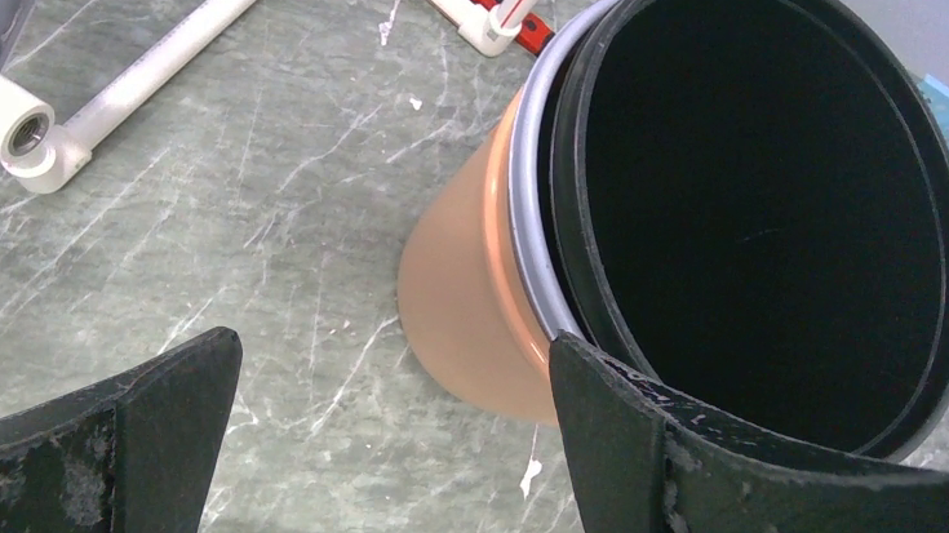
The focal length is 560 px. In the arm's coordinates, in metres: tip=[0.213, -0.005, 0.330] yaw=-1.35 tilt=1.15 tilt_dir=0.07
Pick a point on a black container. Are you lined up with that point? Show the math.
Black container: pixel (755, 185)
Where the gripper would land, going straight down: (280, 382)
Gap right in the picture ≈ 0.275 m
Gap up in the picture ≈ 0.125 m
Picture right, in the arm's axes = (cos(yaw), sin(yaw)) = (cos(-1.35), sin(-1.35)) = (0.219, -0.976)
Picture up, in the arm's axes = (-sin(yaw), cos(yaw)) = (0.976, 0.219)
Move = gap right × picture right + gap up × picture up = 0.275 × (0.219, -0.976) + 0.125 × (0.976, 0.219) = (0.182, -0.241) m
New position = tip + move = (0.213, -0.005) + (0.182, -0.241) = (0.395, -0.246) m
Length of the move = √(0.182² + (-0.241)²) = 0.302 m
Lined up (within 0.02 m)? 0.302 ≥ 0.02, so no
